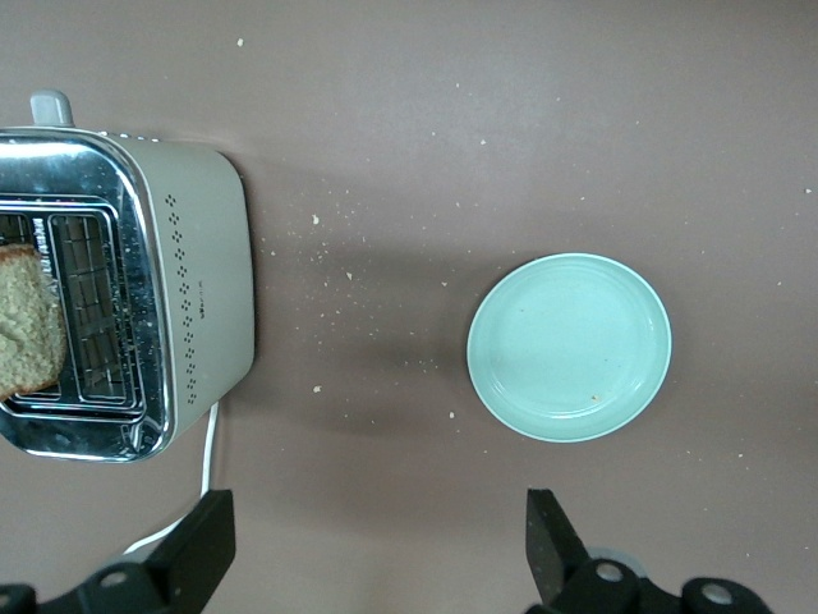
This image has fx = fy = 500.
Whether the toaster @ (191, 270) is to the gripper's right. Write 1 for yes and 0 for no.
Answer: 0
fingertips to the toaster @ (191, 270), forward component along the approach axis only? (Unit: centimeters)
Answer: approximately 22.8 cm
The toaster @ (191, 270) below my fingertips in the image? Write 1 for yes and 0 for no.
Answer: 0
